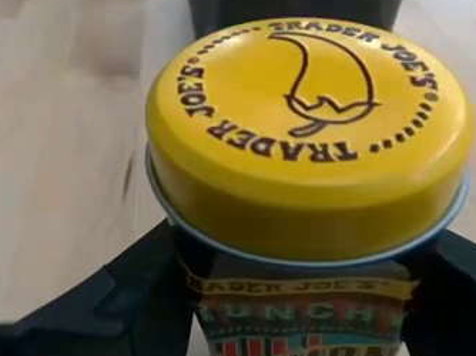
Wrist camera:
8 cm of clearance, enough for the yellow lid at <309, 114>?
Yes.

